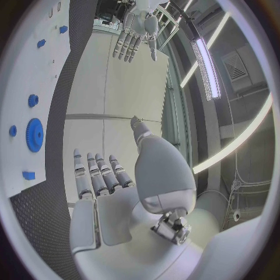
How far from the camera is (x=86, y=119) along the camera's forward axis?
0.641 metres
